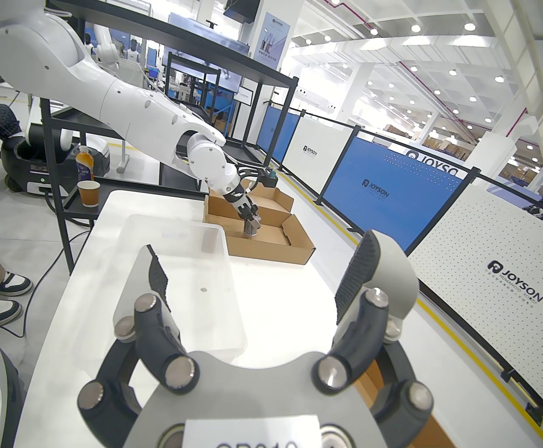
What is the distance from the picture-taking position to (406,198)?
6.564 ft

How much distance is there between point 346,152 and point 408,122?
388.0 cm

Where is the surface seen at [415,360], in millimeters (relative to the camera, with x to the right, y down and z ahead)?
(875, 805, 1119)

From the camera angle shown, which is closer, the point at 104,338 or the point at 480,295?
the point at 104,338

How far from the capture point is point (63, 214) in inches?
28.55

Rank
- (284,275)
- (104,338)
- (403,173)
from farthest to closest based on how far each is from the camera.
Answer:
(403,173)
(284,275)
(104,338)

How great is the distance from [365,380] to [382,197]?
2.241 metres

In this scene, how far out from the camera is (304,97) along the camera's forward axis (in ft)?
15.579

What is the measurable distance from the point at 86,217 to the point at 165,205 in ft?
1.406

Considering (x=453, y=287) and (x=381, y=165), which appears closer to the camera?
(x=453, y=287)

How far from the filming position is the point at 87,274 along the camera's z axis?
360 mm

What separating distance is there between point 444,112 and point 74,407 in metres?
6.735

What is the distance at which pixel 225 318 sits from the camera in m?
0.351

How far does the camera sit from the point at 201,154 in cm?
39.2

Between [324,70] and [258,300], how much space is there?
19.272ft

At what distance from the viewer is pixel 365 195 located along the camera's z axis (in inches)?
95.02

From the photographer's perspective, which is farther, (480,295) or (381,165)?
(381,165)

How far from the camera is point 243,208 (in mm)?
556

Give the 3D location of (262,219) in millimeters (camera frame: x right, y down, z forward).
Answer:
(-11, -4, 759)

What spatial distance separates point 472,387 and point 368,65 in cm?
528.1

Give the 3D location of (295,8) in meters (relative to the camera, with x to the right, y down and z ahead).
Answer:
(0.274, -1.917, 1.670)

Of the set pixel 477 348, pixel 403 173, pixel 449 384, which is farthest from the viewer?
pixel 403 173

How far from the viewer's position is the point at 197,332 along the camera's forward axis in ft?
1.101
